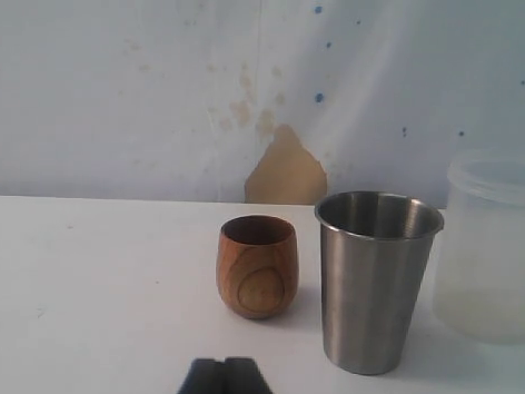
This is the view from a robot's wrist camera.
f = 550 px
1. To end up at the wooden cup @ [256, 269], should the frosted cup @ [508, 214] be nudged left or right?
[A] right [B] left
[B] left
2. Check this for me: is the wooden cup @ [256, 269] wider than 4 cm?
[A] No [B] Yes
[B] Yes
